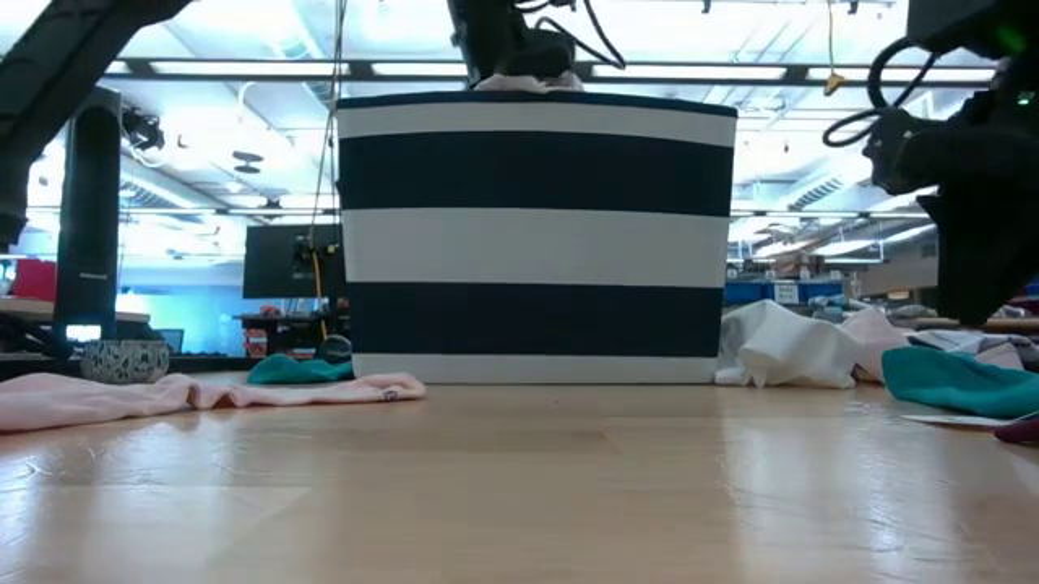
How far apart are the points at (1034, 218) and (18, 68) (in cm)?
67.4
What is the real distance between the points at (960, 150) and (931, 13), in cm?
8.7
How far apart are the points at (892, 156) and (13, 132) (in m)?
0.631
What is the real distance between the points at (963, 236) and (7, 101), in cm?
65.9
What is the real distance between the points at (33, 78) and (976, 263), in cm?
65.5
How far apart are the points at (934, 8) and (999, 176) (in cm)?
11.0
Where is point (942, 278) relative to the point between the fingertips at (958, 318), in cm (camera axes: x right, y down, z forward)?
-2.3, -2.7, -1.5
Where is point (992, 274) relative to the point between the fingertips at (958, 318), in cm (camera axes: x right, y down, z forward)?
-0.6, -2.8, -3.2
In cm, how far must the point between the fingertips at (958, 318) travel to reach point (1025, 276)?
4.8
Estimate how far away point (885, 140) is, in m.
0.366
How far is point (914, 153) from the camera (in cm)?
30.6
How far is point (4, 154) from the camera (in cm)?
38.9
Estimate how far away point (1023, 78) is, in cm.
32.2
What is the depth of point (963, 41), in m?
0.310
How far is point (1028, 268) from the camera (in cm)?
34.6
